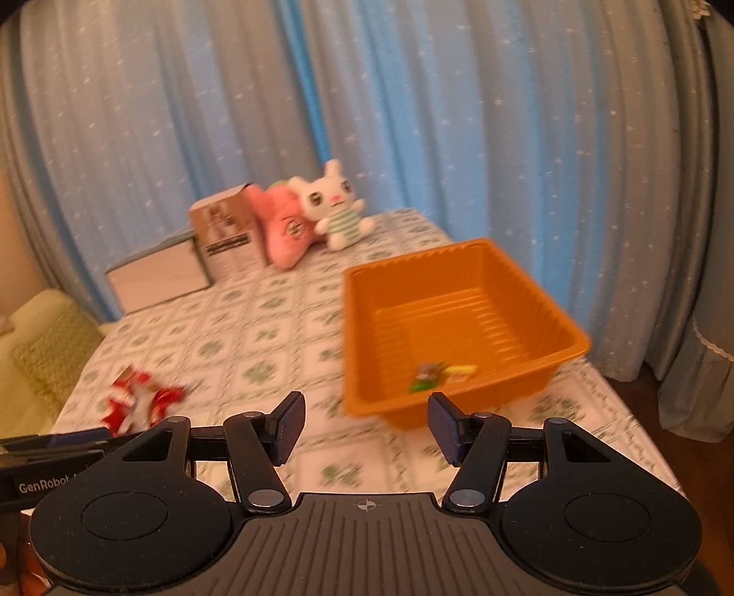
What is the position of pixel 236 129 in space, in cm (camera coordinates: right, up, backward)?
(-36.9, 53.7, -82.8)

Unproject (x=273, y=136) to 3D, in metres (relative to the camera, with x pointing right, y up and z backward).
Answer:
(-0.240, 0.470, -0.783)

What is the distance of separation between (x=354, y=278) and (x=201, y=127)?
0.798m

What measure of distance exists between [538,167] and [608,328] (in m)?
0.658

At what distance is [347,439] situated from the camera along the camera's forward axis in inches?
12.27

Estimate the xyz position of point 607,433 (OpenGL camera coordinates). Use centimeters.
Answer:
(21.2, -10.2, -23.6)

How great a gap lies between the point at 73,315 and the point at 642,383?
2340 mm

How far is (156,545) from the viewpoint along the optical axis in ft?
0.127

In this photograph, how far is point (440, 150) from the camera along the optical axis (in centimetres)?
82.7

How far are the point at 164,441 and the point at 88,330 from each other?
1511 millimetres

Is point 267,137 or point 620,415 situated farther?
point 267,137

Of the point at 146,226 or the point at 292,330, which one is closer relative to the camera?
the point at 292,330

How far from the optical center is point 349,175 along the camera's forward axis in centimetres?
83.8

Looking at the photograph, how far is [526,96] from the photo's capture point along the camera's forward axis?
0.665m

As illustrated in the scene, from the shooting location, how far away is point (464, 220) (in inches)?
36.72

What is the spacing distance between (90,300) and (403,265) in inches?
60.76

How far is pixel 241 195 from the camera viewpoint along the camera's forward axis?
0.656 metres

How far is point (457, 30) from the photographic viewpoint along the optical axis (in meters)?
0.618

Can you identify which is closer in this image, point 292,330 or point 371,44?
point 292,330

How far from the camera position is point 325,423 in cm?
33.6

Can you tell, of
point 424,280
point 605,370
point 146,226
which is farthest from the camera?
point 605,370

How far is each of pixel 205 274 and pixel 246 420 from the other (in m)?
0.710

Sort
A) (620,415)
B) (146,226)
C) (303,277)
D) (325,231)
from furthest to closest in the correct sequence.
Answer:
(146,226) > (325,231) > (303,277) > (620,415)
